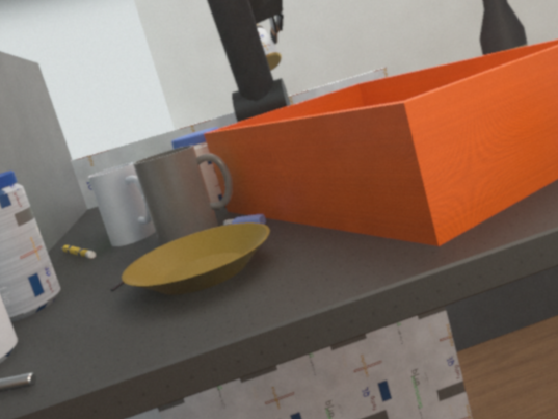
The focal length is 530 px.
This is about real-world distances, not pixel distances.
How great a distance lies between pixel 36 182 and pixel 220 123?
0.47 meters

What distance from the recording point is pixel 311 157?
538 mm

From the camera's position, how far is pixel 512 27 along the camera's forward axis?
2.357ft

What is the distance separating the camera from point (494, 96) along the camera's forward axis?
1.499 feet

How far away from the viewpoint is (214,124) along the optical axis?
1.23 m

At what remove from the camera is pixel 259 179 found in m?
0.65

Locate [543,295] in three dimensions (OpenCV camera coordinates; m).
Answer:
(0.907, 0.292, 1.862)

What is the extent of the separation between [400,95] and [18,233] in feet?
1.86

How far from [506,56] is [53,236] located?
761 mm

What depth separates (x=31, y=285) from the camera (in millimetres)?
552

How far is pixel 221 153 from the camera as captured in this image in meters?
0.72

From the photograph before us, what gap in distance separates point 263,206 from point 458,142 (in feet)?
0.96

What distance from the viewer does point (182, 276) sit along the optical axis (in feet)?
1.73

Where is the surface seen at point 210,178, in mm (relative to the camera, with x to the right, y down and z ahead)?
(-104, -48, 783)

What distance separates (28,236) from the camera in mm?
554

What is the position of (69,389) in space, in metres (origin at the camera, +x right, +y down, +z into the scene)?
(-0.146, 0.124, 0.370)

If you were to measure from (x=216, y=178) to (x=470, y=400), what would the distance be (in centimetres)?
120.3
